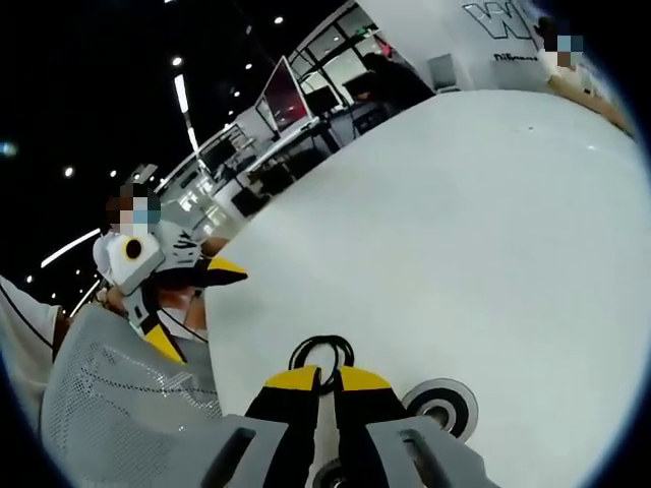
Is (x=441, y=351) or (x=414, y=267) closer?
(x=441, y=351)

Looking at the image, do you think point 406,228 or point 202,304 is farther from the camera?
point 202,304

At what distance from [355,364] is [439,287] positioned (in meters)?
0.08

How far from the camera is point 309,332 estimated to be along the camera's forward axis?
0.545ft

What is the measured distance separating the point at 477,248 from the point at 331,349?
0.13 meters

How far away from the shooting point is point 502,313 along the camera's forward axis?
0.09m

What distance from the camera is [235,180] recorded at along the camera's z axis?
2.81 meters

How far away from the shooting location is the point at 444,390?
7.4 cm

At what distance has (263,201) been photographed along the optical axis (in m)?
3.08

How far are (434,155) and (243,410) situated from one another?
0.38 metres

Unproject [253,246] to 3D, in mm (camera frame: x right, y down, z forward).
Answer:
(-130, -21, 361)

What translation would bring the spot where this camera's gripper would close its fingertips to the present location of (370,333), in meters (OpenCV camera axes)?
(0.025, -0.011, 0.012)

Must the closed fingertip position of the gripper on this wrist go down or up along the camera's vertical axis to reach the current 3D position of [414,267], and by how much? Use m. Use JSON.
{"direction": "up", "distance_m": 0.055}

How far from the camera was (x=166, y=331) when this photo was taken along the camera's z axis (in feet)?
0.51

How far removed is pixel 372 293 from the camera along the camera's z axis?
161 millimetres

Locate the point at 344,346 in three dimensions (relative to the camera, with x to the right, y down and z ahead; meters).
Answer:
(0.011, 0.060, 0.139)

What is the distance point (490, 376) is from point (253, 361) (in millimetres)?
185

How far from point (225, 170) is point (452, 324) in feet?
10.87

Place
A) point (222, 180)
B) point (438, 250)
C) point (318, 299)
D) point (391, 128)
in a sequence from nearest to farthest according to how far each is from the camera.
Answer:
point (438, 250) → point (318, 299) → point (391, 128) → point (222, 180)

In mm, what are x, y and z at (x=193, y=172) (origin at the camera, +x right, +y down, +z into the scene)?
(-2692, -1735, 3448)

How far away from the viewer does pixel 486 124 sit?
0.808ft

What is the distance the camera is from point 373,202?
25.1 cm

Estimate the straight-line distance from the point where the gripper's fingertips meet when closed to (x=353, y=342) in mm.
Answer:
20

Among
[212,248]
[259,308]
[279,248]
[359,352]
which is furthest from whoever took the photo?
[212,248]

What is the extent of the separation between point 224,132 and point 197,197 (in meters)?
1.43

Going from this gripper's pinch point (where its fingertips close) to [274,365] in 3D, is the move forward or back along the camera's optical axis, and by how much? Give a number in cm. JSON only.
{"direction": "forward", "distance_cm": 3.4}

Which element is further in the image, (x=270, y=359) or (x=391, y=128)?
(x=391, y=128)
